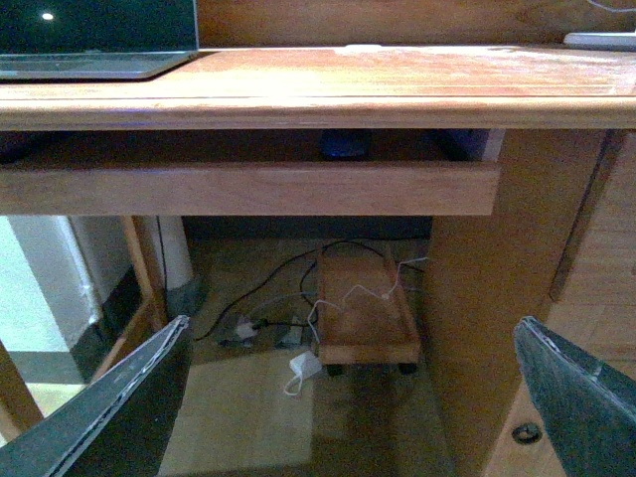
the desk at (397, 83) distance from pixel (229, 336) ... 920 mm
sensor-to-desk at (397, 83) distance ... 376 mm
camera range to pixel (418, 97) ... 327 mm
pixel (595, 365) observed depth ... 80 mm
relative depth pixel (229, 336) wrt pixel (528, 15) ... 389 mm
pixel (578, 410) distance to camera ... 80 mm
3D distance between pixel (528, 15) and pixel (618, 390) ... 874 mm
